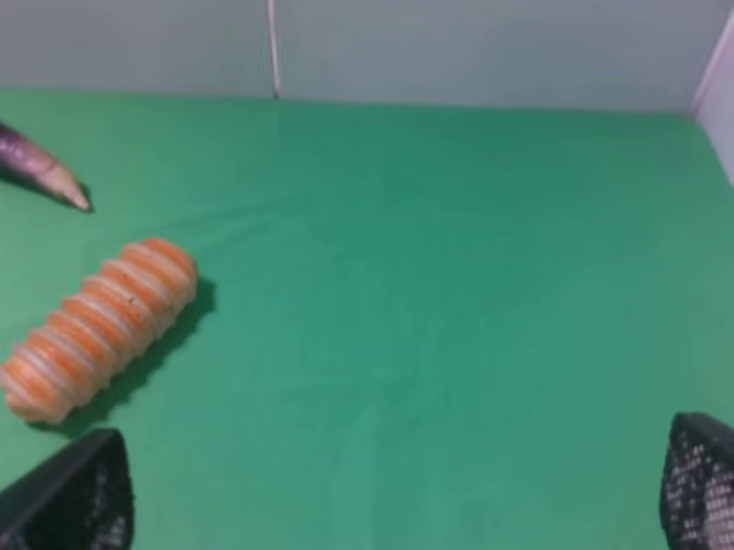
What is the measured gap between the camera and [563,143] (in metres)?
0.664

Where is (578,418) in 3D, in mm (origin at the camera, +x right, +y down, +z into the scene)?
(137, 93, 458)

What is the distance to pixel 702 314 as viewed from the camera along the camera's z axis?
0.528 m

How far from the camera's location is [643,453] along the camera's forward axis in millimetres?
443

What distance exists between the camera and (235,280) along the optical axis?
20.64 inches

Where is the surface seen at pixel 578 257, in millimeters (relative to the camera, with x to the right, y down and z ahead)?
(169, -16, 563)

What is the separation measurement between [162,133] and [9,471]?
33.5cm

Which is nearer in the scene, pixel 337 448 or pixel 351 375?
pixel 337 448

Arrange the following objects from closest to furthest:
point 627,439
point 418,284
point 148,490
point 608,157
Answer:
point 148,490, point 627,439, point 418,284, point 608,157

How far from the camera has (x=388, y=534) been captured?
39.7 centimetres

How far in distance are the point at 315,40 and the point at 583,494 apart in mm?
446

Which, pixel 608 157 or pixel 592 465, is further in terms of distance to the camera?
pixel 608 157

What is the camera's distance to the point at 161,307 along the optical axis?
465 mm

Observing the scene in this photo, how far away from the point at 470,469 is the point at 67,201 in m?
0.380

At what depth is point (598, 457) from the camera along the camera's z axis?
1.441ft

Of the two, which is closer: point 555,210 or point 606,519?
point 606,519

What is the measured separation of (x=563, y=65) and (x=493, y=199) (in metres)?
0.166

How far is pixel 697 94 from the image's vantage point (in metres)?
0.696

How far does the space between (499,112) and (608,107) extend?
11.1 centimetres

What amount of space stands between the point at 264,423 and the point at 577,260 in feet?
0.922

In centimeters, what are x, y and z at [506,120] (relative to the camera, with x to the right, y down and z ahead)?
(13.5, -15.3, 68.4)

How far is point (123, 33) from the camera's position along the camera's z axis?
634 millimetres

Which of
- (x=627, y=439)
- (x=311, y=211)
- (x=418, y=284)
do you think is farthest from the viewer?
(x=311, y=211)
